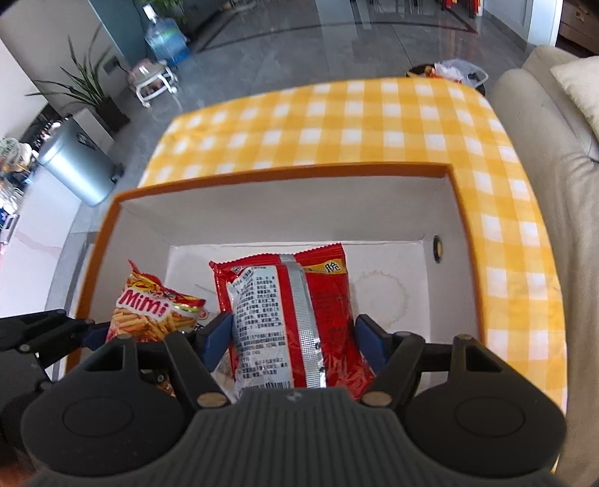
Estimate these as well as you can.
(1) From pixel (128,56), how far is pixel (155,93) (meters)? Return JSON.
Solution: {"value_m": 0.65}
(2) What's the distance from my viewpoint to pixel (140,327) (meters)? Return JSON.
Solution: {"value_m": 0.15}
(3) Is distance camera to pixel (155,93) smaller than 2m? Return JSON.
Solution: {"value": true}
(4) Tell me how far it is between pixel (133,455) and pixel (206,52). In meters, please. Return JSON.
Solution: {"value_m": 2.22}
